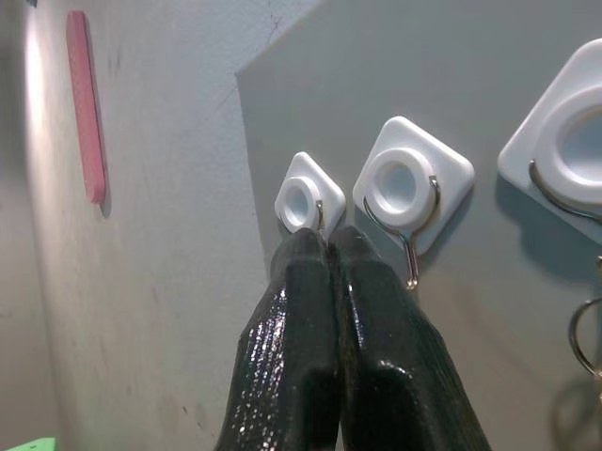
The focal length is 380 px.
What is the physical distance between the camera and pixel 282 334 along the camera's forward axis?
0.202 feet

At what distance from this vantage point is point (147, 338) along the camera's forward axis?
1.653 ft

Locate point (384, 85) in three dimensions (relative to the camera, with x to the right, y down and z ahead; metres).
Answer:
(0.032, -0.052, 0.148)

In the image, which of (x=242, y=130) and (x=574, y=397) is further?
(x=242, y=130)

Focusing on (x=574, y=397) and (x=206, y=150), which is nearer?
(x=574, y=397)

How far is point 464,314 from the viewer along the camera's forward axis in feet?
0.434

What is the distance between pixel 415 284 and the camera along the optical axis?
146 millimetres

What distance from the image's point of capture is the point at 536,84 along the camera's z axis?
10.6cm

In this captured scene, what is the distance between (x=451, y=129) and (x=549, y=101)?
0.101 ft

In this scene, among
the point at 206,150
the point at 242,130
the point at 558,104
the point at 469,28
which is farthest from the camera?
the point at 206,150

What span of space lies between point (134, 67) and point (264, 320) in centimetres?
41.6

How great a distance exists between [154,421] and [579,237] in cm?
56.8

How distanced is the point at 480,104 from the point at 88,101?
57.9 cm

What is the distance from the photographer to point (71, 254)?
2.763 ft

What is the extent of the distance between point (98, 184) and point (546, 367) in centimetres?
57.3

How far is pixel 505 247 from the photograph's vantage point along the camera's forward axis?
0.118m

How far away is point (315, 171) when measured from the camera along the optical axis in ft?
0.594

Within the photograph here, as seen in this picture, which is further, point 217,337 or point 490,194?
point 217,337

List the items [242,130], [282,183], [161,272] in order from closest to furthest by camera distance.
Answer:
[282,183] < [242,130] < [161,272]

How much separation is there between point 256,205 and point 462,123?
146 millimetres

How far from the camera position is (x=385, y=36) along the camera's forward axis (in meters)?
0.145

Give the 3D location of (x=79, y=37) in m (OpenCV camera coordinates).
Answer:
(-0.308, -0.258, 0.542)

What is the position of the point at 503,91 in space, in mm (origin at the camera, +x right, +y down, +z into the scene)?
(60, -38, 113)
